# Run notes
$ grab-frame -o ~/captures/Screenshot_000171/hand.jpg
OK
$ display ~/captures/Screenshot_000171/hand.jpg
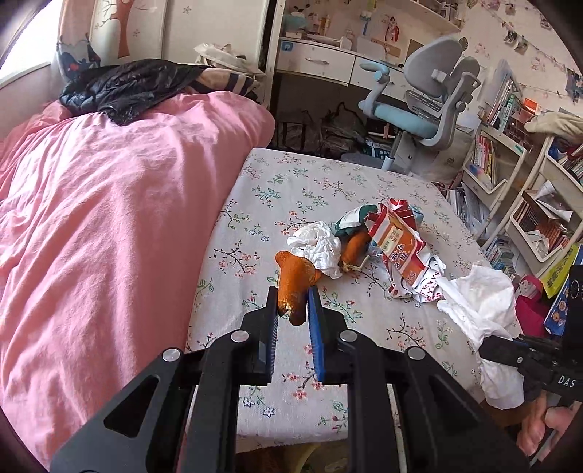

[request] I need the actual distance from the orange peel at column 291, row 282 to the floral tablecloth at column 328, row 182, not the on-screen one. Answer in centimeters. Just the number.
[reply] 33.4
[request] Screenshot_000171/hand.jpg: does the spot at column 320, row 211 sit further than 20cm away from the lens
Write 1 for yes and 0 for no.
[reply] 1
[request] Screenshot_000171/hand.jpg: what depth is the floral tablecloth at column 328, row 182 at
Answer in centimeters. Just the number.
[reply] 41.7
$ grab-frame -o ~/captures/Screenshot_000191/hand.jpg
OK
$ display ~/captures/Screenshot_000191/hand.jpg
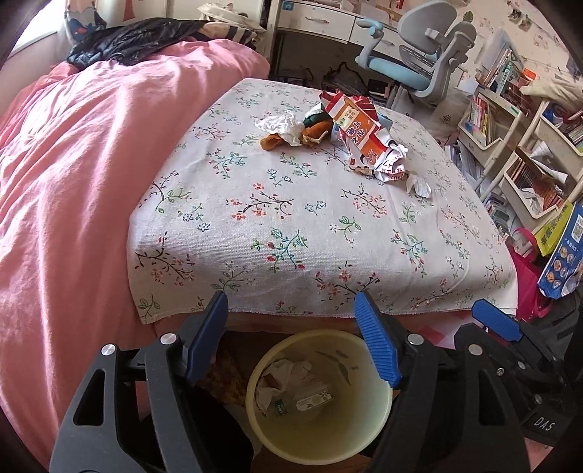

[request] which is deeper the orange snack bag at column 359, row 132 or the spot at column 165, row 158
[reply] orange snack bag at column 359, row 132
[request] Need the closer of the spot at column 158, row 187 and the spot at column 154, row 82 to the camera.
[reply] spot at column 158, row 187
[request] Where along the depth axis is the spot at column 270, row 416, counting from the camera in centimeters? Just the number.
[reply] 36.8
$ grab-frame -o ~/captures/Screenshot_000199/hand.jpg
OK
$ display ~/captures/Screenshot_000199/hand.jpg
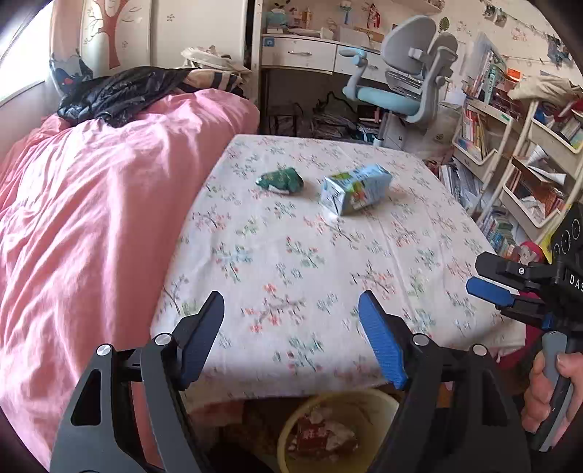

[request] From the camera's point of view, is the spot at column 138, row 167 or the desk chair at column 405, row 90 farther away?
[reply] desk chair at column 405, row 90
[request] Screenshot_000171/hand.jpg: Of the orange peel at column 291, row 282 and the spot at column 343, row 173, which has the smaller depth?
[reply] orange peel at column 291, row 282
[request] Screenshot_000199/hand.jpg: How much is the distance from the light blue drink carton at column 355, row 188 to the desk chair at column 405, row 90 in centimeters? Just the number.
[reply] 78.5
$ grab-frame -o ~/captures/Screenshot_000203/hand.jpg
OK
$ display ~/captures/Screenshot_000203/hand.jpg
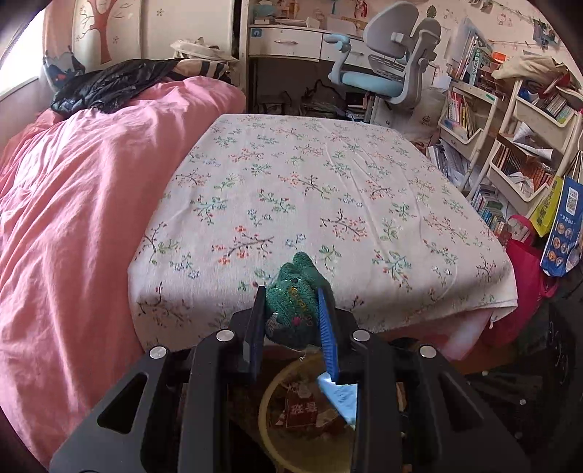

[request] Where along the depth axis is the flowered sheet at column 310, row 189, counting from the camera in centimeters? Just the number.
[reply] 29.3
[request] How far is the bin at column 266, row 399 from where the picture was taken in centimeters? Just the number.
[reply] 25.0
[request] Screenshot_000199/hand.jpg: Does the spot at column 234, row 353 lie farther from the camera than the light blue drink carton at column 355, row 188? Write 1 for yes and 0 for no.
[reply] 0
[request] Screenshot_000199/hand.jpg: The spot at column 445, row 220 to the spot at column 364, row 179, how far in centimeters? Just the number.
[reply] 18.1
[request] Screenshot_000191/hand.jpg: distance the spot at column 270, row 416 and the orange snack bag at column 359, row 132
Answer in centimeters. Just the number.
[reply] 55.0
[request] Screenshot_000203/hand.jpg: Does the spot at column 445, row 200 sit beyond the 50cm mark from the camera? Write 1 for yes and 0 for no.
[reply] 0
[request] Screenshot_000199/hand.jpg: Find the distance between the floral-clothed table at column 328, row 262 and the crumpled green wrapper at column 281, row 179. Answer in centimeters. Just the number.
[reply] 14.8
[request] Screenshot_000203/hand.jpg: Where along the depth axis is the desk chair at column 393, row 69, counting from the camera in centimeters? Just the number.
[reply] 69.0
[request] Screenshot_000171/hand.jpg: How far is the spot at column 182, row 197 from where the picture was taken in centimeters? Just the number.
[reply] 26.1
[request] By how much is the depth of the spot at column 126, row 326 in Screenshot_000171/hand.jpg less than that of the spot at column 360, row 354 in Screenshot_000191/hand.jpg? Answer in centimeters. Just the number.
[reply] 18.0
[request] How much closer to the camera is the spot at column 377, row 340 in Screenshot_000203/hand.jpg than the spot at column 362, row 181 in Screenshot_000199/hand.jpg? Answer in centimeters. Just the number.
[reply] 23.9
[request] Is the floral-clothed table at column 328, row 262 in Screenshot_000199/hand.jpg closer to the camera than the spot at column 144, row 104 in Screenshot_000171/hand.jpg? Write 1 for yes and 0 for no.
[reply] 1
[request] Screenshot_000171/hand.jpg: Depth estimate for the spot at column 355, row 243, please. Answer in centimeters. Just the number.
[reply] 27.4
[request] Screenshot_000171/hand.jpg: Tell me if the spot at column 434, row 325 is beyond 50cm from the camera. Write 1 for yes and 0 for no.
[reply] 0
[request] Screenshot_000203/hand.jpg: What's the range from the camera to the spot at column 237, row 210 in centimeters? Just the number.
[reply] 24.9
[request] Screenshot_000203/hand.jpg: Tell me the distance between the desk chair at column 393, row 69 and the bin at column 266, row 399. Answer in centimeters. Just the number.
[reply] 114.9
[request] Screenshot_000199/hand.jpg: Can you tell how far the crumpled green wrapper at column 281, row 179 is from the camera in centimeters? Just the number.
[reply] 32.6
